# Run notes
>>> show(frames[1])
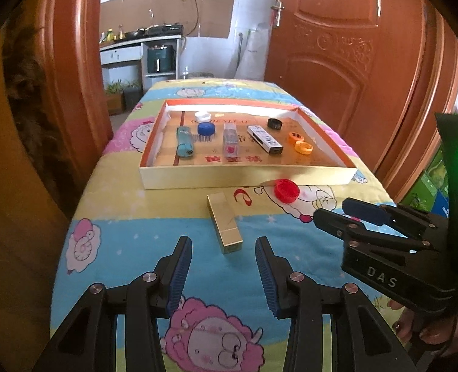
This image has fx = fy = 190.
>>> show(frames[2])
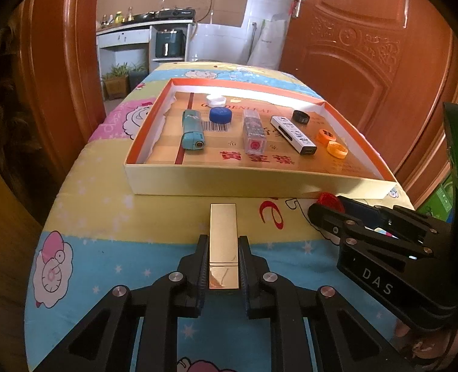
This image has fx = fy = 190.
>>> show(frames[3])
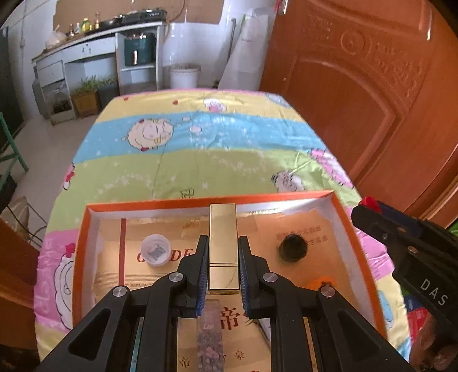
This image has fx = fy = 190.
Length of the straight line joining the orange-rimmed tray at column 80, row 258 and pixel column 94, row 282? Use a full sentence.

The orange-rimmed tray at column 80, row 258 and pixel column 94, row 282 sit about 1 in from each other.

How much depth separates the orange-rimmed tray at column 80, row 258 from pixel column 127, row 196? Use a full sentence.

Seen from the camera, pixel column 127, row 196 lies further off than the orange-rimmed tray at column 80, row 258 by about 3 in.

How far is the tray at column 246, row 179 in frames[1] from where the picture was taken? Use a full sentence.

As far as I can tell, the tray at column 246, row 179 in frames[1] is 9 in from the camera.

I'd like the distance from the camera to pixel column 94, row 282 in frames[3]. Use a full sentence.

The distance from the camera to pixel column 94, row 282 in frames[3] is 5 in.

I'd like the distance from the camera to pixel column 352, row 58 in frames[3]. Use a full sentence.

The depth of pixel column 352, row 58 in frames[3] is 15 in.

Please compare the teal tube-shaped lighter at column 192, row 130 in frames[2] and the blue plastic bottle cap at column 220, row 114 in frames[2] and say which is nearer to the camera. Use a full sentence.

From the camera's viewpoint, the closer of the teal tube-shaped lighter at column 192, row 130 in frames[2] and the blue plastic bottle cap at column 220, row 114 in frames[2] is the teal tube-shaped lighter.

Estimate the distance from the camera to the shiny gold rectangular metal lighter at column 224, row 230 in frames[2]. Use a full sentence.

Along the camera's viewing axis, the shiny gold rectangular metal lighter at column 224, row 230 in frames[2] is 5 in out.

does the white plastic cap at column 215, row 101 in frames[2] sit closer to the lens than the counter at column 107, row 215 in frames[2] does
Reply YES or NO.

NO.

